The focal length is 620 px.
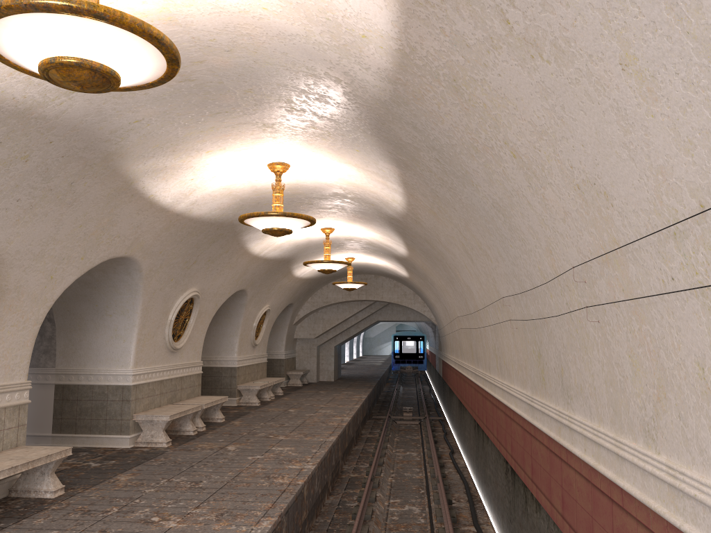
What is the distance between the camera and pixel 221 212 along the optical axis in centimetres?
966

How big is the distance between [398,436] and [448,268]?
31.5ft

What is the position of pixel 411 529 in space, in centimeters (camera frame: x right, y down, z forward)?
(85, 400, 938)

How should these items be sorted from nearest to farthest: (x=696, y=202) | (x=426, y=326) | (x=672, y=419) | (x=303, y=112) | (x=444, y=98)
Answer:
(x=696, y=202), (x=672, y=419), (x=444, y=98), (x=303, y=112), (x=426, y=326)

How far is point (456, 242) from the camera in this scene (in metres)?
7.50

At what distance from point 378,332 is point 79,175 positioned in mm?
53486

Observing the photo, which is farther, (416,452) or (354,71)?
(416,452)

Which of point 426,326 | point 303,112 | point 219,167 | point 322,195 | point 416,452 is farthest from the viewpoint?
point 426,326

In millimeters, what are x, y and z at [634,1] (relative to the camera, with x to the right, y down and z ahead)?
(829, -788, 1832)

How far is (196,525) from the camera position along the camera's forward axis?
19.0 feet

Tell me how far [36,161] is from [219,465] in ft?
15.6

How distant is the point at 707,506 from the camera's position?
2.35 metres

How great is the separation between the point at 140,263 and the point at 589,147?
25.0 feet

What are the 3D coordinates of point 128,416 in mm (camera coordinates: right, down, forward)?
(-3598, 2375, 9771)

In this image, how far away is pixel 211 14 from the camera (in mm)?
4304

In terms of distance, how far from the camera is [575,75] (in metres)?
2.42

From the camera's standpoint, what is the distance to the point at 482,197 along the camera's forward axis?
195 inches

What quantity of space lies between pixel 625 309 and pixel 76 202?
578 cm

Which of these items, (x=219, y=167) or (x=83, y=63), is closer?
(x=83, y=63)

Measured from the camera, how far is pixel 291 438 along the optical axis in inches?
422

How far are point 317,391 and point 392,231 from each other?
401 inches

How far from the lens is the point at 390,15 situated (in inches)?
135

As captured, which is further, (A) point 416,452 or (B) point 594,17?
(A) point 416,452
